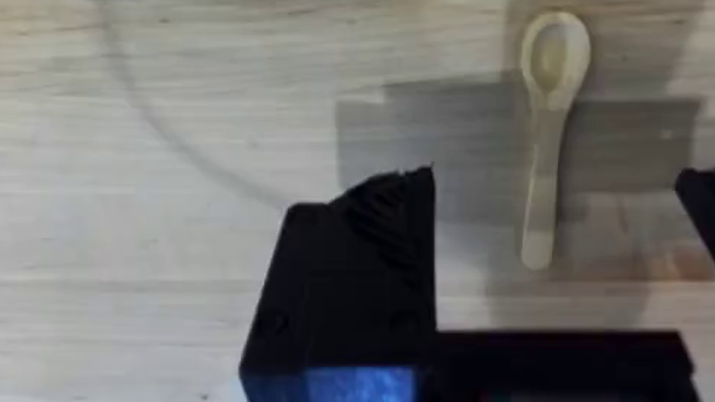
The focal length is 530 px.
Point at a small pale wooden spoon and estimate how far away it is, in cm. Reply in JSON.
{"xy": [555, 41], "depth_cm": 20.1}
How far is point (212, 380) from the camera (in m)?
0.27
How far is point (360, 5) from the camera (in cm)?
19.8
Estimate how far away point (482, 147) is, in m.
0.22
